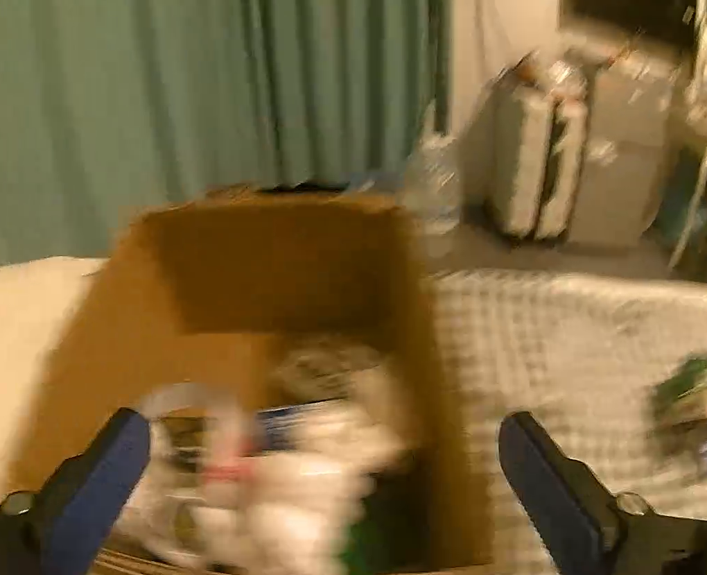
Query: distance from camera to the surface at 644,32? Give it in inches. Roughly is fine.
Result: approximately 55 inches
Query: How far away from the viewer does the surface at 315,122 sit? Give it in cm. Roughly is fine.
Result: approximately 196 centimetres
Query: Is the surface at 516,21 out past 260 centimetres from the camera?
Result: nope
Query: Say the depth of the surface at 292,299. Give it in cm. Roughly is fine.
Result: approximately 39 centimetres
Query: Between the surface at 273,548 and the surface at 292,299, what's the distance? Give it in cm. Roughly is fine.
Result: approximately 24 centimetres
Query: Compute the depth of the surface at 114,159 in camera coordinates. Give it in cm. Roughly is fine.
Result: approximately 90 centimetres
